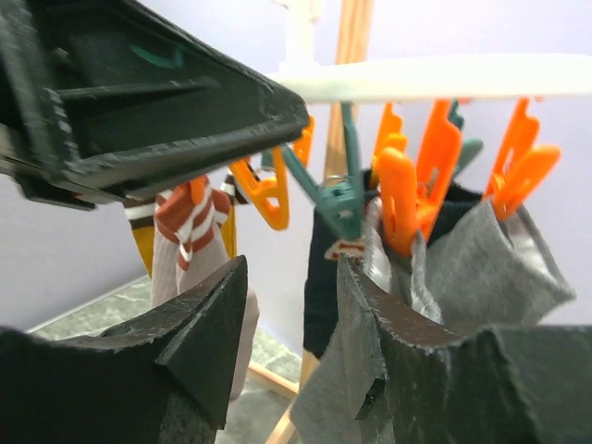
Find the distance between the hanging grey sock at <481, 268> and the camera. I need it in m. 0.199 m
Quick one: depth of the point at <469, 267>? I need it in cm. 20.4 cm
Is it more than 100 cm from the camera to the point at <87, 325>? no
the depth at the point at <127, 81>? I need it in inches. 4.7 in
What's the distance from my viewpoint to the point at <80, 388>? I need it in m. 0.047 m
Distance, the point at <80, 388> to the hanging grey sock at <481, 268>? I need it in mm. 198 mm
